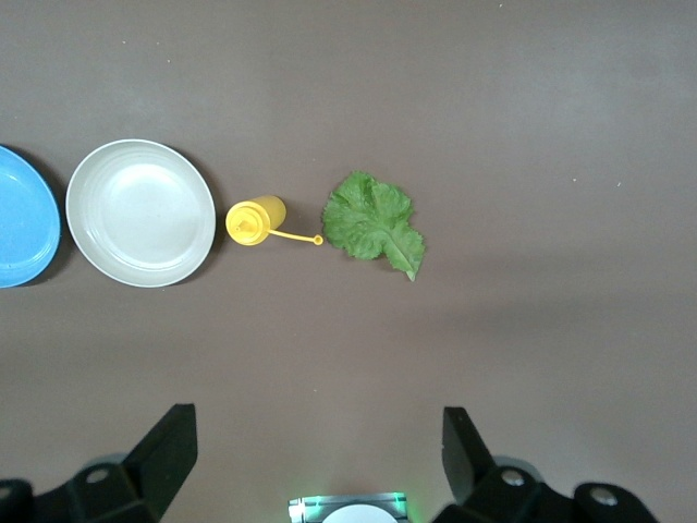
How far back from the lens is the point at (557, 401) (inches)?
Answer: 26.3 in
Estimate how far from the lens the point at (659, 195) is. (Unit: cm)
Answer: 59.4 cm
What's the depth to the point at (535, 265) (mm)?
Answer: 614 mm
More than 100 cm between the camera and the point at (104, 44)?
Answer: Nope
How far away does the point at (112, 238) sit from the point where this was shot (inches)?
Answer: 23.0 in
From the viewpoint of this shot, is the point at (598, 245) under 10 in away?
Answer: Nope
